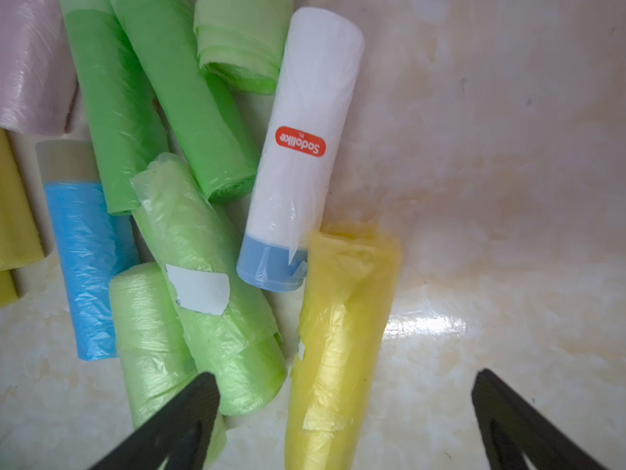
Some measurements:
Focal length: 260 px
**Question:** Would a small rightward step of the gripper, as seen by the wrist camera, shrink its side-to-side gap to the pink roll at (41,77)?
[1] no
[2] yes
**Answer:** 1

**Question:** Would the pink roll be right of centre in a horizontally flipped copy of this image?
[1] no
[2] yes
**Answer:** 2

